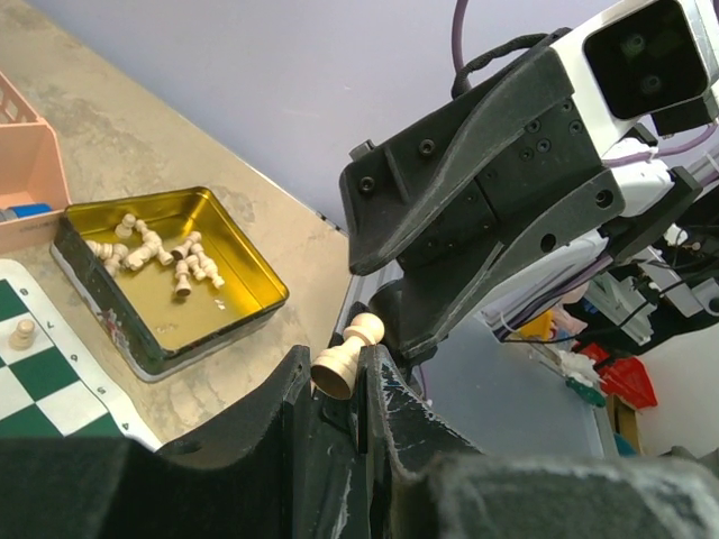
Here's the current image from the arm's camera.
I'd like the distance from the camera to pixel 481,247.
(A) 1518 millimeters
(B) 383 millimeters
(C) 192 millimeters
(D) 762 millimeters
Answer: C
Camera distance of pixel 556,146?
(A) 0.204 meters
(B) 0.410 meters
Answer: A
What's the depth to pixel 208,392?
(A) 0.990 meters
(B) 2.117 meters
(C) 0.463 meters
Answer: C
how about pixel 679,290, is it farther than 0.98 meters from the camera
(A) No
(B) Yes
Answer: A
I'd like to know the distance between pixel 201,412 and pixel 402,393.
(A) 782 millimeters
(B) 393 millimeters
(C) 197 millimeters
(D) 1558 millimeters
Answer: B
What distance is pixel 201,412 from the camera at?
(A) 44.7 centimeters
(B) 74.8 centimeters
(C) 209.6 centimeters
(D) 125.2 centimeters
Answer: A
